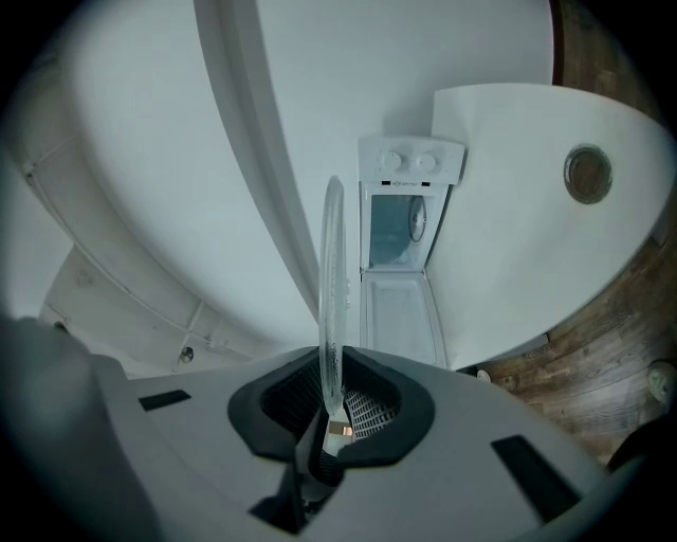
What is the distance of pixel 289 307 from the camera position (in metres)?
1.11

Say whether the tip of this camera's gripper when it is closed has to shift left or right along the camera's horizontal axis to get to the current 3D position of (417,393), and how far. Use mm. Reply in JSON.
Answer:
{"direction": "right", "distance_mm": 38}

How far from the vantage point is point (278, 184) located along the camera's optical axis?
1.694ft

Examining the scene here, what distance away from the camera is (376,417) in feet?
0.22

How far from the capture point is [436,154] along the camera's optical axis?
258 millimetres

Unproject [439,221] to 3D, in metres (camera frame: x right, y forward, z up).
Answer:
(0.285, 0.412, 0.140)

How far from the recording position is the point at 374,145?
10.51 inches

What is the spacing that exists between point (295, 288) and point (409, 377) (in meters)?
0.90

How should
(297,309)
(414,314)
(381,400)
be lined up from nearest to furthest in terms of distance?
(381,400) → (414,314) → (297,309)

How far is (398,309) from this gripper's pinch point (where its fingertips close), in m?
0.42

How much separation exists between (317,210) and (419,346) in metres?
0.58

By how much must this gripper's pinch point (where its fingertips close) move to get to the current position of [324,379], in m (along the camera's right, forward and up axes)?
(-0.004, -0.011, -0.020)

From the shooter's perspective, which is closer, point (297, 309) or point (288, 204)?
point (288, 204)

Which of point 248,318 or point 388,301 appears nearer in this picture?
point 388,301

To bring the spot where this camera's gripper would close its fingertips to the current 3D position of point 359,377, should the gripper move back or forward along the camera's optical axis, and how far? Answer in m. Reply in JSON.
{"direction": "back", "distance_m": 0.025}

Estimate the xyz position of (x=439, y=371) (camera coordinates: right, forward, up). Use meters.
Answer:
(0.049, 0.065, -0.051)

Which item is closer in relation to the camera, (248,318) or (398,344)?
(398,344)

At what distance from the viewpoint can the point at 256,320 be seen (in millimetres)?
1388

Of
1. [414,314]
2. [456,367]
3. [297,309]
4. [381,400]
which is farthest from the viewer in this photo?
[297,309]

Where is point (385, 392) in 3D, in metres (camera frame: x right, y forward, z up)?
(0.020, 0.062, -0.056)

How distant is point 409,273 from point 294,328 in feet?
4.04

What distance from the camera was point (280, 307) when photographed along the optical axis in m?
1.12

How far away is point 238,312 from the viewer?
131.5 centimetres

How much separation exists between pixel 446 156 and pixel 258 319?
1636mm

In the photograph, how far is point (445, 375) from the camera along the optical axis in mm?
61

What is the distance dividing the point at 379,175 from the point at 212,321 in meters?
1.95

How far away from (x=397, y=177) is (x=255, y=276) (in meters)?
0.86
